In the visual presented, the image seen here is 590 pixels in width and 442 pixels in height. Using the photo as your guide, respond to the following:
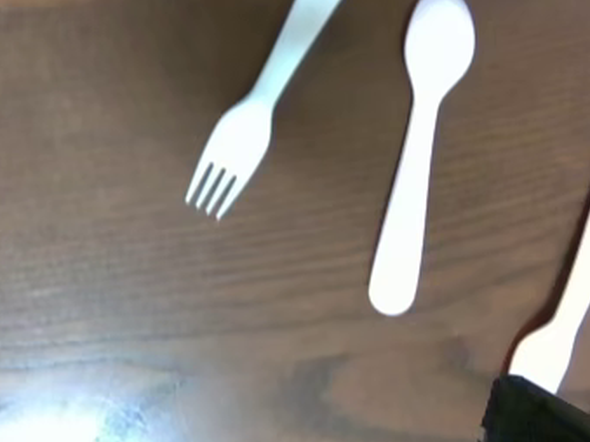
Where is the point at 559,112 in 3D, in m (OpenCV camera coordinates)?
(0.129, -0.054, 0.297)

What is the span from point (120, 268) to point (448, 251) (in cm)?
15.6

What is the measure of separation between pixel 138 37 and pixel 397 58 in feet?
0.413

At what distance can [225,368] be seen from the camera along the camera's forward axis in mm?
264

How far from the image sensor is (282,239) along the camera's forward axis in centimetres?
27.0

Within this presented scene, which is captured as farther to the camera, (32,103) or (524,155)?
(524,155)

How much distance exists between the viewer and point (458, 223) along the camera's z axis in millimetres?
286

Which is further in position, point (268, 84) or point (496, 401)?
point (268, 84)

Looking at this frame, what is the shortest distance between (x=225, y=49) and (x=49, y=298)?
5.66 inches

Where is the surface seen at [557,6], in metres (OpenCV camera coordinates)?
(0.129, -0.108, 0.298)

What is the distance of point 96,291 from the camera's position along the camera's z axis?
0.832 ft

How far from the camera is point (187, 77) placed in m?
0.263

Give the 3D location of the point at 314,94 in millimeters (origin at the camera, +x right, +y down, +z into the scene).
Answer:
(8, -61, 274)

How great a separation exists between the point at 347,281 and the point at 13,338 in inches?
6.24

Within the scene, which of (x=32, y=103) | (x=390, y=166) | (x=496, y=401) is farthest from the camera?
(x=390, y=166)

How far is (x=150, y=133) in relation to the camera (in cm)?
25.9

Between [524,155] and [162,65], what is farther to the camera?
[524,155]

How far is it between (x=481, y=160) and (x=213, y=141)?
0.131 meters

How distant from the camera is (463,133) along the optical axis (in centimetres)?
28.7

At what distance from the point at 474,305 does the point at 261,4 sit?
0.178 meters

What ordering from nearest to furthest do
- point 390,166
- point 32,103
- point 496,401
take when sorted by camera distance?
point 496,401 → point 32,103 → point 390,166

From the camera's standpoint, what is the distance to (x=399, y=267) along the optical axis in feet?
0.911

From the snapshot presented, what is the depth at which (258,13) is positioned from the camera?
0.270 m
